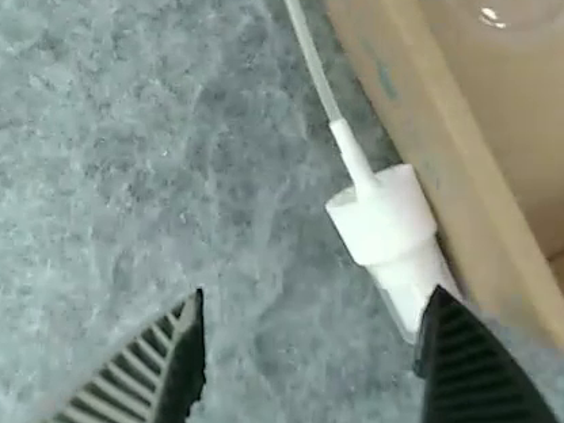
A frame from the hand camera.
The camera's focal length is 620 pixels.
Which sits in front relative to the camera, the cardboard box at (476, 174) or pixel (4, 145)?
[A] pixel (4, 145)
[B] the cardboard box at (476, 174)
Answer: [B]
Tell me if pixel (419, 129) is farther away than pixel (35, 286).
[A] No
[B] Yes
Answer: [A]
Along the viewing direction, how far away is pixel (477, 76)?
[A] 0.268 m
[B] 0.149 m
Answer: [B]
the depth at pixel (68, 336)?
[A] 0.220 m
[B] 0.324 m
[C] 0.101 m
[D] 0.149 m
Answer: [D]
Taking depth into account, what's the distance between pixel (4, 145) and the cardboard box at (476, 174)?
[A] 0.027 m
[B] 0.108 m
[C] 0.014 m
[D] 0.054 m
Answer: [B]
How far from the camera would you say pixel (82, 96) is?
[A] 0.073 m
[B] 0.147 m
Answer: [B]
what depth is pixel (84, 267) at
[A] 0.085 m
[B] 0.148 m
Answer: [B]
